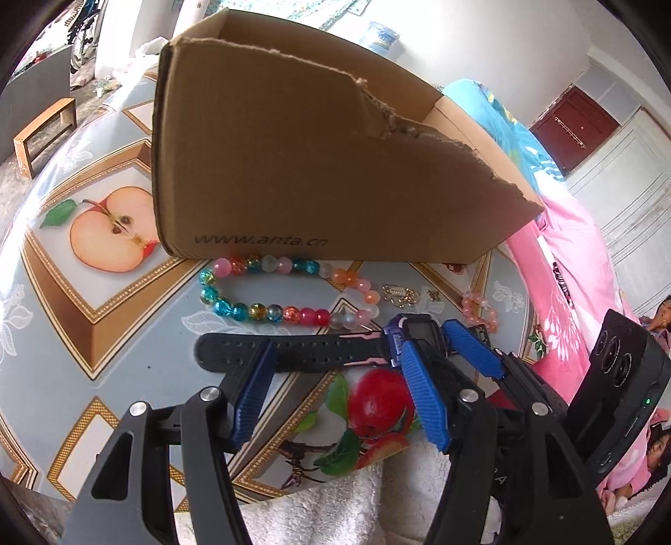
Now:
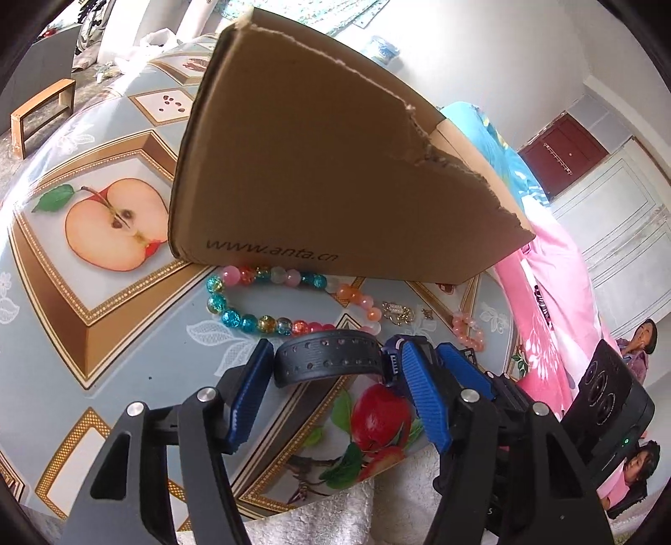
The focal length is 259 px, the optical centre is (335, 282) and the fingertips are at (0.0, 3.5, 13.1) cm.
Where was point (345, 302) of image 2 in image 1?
[341, 287]
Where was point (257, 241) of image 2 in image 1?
[243, 232]
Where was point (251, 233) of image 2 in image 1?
[236, 226]
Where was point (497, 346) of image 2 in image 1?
[512, 326]
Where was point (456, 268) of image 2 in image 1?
[463, 247]
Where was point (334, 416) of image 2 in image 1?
[329, 402]
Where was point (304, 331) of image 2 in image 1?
[295, 317]
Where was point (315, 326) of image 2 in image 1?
[307, 311]
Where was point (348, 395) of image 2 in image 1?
[344, 381]
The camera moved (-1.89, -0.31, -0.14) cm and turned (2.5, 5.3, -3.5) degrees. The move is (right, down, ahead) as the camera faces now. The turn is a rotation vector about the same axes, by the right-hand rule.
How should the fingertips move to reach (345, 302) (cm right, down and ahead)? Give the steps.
Match in image 1: (341, 287)
Lens distortion: small
Corrected for the turn = (341, 287) rotated by (-2.5, -5.3, 3.5) degrees = (316, 298)
Parallax in x = 316 - 345 = -29 px
Pixels from centre = 316 - 335 = -19 px
Depth = (focal length * move right - pixels from centre * move ahead) / parallax = (259 * (-1.89) - (-19) * (-0.14)) / (-29) = (-489.51 - 2.66) / (-29) = -492.17 / (-29) = 17.0 cm
Right of the camera = (x - centre x) * depth / focal length = (345 - 335) * 17.0 / 259 = 0.7 cm
Down from the camera = (y - centre y) * depth / focal length = (302 - 282) * 17.0 / 259 = 1.3 cm
From the fingertips = (right, down, depth) - fingertips = (0.7, 1.3, 17.0) - (0.0, 3.5, 13.1) = (0.7, -2.2, 3.9) cm
Between the fingers? no
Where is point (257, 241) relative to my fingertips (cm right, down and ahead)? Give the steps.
Match in image 1: (243, 232)
Lens distortion: too large to triangulate
Depth by eye: about 12.0 cm
Right of the camera: about -3.8 cm
Down from the camera: about -2.0 cm
From the fingertips = (right, down, depth) - fingertips = (-3.8, -2.0, 12.0) - (0.0, 3.5, 13.1) = (-3.8, -5.5, -1.1) cm
Between the fingers? no
